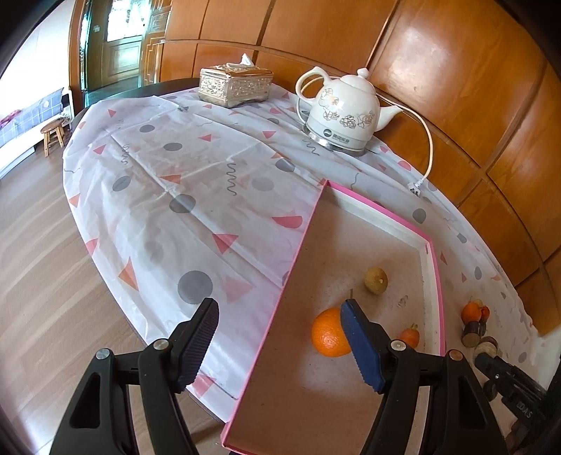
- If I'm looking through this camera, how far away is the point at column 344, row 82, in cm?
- approximately 32.9 cm
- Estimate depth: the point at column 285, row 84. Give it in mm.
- approximately 537 mm
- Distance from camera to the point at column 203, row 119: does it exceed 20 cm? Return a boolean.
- true
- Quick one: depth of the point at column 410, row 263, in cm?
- approximately 26.0 cm
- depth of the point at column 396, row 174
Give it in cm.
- approximately 43.6 cm
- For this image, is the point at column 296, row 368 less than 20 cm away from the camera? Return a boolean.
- true
